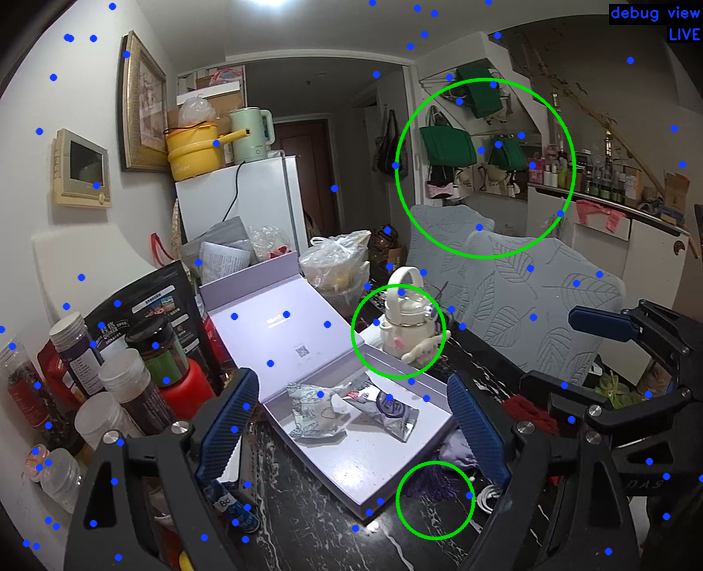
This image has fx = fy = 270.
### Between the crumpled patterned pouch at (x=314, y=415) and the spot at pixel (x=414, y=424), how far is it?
Around 15.5cm

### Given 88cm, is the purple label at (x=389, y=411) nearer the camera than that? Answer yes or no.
Yes

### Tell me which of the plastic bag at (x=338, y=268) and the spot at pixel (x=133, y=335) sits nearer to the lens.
The spot at pixel (x=133, y=335)

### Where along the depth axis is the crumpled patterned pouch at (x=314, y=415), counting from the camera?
Around 36.7cm

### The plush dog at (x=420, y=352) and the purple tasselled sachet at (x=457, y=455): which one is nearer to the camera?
The purple tasselled sachet

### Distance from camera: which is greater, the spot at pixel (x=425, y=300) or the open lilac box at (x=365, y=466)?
The spot at pixel (x=425, y=300)

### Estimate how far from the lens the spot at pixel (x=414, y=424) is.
Around 37.9cm

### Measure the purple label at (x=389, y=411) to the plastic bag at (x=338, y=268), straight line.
Around 34.3cm

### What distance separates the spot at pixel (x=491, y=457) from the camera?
Around 6.6cm

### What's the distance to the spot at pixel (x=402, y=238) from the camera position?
Around 255.9cm

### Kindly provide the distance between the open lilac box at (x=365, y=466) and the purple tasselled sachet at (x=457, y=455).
Around 12.8cm

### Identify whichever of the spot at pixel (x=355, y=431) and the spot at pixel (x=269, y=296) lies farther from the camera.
The spot at pixel (x=269, y=296)

